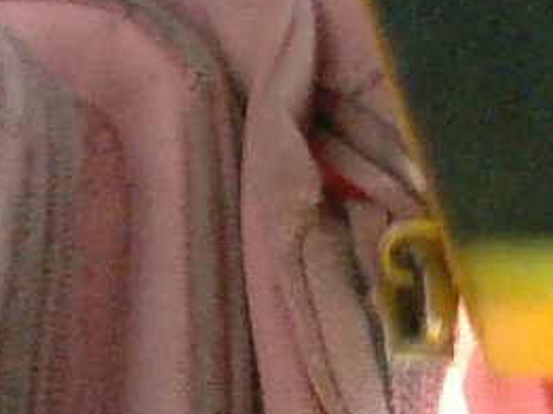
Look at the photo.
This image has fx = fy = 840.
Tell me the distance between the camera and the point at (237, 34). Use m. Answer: 0.137
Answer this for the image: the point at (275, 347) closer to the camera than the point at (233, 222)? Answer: Yes
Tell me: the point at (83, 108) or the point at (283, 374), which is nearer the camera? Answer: point at (283, 374)
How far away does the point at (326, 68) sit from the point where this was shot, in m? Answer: 0.126
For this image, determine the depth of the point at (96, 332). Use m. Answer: 0.131
